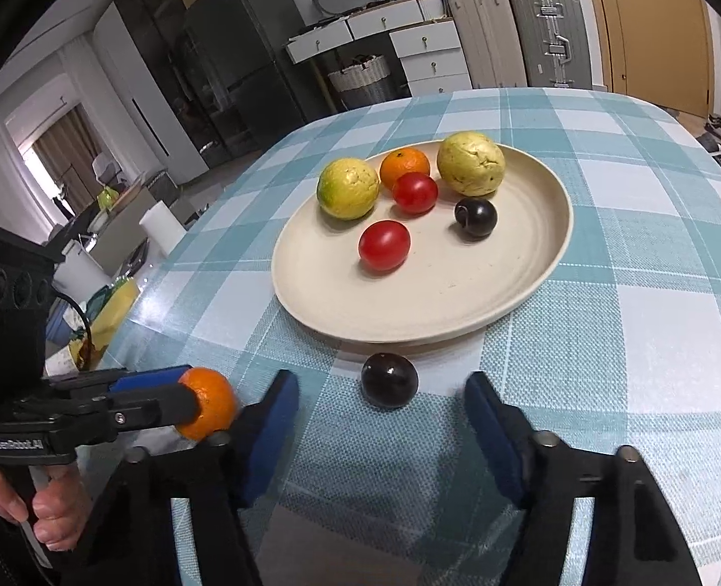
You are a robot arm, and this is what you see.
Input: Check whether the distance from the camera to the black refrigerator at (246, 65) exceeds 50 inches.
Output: Yes
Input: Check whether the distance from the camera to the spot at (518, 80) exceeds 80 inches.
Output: No
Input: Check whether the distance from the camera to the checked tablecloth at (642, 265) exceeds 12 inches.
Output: No
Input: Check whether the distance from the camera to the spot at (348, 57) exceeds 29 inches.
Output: Yes
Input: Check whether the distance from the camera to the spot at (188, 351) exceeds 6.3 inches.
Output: Yes
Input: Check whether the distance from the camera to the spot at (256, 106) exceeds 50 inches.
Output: Yes
